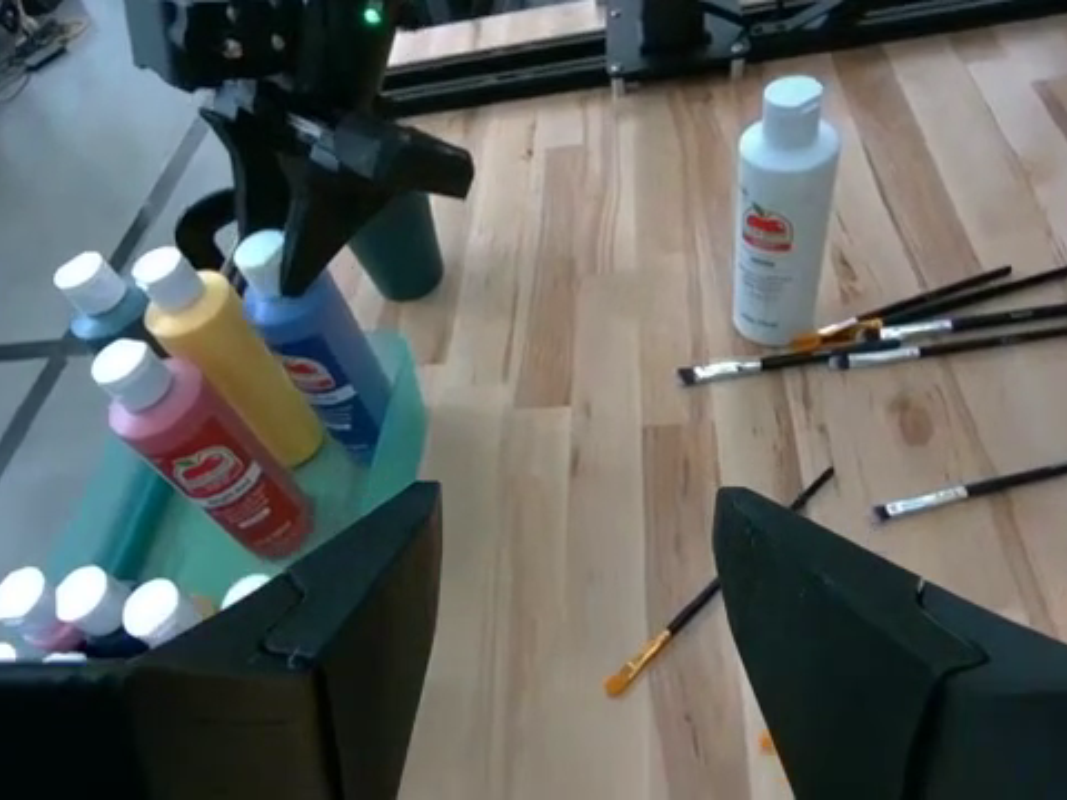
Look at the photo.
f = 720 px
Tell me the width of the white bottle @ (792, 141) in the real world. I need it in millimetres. Approx. 45 mm.
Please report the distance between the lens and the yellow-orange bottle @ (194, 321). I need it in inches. Approx. 14.8 in.
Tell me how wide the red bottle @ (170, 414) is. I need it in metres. Approx. 0.044 m.
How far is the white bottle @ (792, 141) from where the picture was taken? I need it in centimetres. Approx. 35.0 cm.
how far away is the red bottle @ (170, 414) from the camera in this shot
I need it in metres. Approx. 0.331 m.
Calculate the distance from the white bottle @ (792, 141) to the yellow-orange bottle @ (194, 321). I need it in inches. Approx. 12.4 in.
